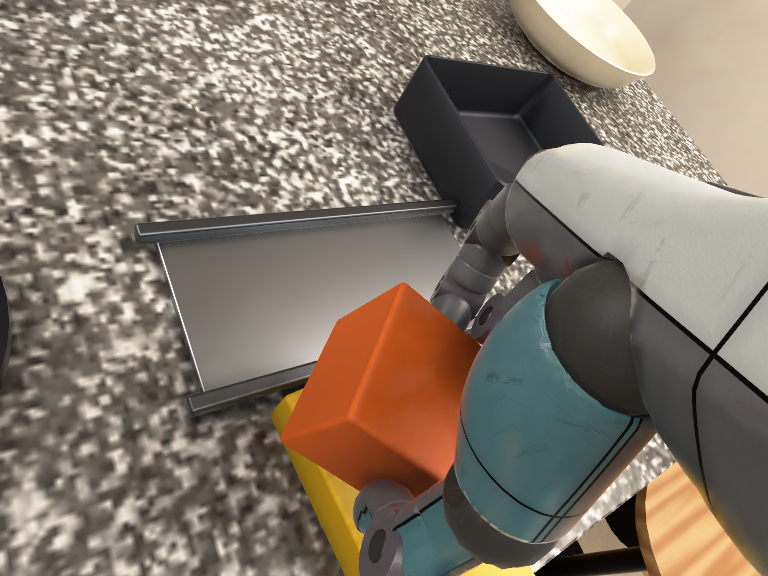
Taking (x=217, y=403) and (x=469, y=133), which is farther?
(x=469, y=133)

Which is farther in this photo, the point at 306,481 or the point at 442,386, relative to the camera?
the point at 306,481

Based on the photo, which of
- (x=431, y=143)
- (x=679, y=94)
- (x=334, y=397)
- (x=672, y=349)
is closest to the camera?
(x=672, y=349)

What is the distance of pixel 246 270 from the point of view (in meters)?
0.299

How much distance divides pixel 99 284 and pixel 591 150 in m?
0.243

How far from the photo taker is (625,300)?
8.8 centimetres

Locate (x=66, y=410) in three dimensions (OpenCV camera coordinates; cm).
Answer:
(-14.3, 5.5, 22.7)

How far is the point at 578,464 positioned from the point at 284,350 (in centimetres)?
20.8

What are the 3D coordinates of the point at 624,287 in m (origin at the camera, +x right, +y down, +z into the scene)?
(0.043, 0.000, 0.089)

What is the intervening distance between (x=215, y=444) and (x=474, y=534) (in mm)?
167

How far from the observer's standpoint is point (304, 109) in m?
0.406

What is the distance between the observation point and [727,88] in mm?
2216

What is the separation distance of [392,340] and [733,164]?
2.650 metres

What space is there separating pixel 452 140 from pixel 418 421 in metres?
0.287

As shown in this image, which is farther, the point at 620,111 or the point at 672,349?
the point at 620,111

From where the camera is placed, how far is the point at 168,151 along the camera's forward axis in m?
0.324

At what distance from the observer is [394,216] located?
37.4 centimetres

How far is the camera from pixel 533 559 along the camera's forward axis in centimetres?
12.0

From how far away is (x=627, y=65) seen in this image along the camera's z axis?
73.3 centimetres

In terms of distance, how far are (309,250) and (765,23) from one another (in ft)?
8.570

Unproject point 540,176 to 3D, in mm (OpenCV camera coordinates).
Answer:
(42, -30, 134)

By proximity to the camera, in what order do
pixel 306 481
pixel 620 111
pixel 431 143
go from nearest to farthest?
pixel 306 481, pixel 431 143, pixel 620 111

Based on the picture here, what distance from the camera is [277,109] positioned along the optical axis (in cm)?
39.1
